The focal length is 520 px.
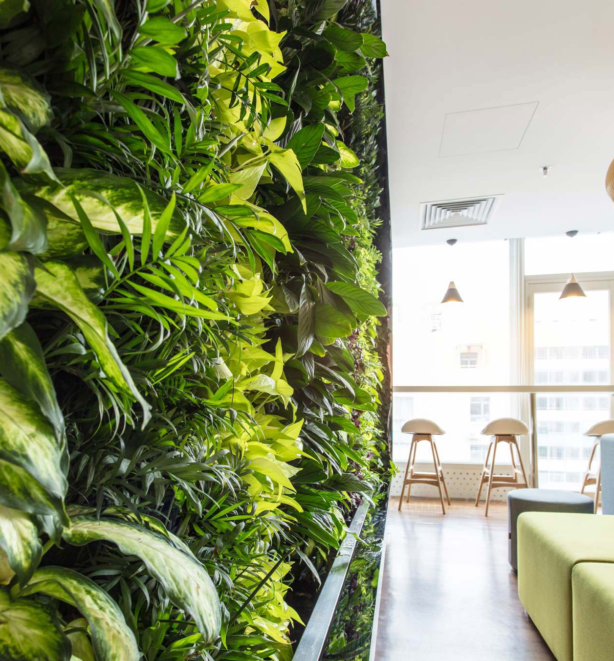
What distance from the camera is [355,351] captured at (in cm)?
154

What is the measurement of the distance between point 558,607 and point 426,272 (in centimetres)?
519

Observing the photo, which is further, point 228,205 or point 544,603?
point 544,603

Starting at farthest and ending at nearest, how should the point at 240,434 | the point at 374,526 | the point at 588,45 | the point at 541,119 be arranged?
the point at 541,119
the point at 588,45
the point at 374,526
the point at 240,434

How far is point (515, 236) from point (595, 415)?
7.71ft

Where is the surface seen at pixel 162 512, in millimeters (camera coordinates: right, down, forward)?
(-109, 136, 390)

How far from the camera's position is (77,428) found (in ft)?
1.01

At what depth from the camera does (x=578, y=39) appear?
261 centimetres

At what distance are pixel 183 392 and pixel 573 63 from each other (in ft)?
10.5

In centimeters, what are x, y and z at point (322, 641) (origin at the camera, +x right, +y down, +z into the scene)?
(2, 37, 61)

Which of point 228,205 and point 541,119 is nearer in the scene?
point 228,205

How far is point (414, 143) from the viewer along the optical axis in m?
3.68

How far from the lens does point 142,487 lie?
348 millimetres

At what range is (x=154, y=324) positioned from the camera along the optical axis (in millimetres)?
359

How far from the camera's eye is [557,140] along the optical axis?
3601mm

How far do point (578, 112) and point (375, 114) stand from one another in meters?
2.03

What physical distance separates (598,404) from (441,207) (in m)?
3.25

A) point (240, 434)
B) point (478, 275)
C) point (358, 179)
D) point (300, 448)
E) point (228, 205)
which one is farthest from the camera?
point (478, 275)

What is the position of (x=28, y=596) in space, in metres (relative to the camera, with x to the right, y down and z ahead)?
(-0.13, 0.12, 0.24)

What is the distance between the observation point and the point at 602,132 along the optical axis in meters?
3.51

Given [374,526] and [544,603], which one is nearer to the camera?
[374,526]

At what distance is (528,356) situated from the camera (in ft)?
21.0

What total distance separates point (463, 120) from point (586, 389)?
318 centimetres
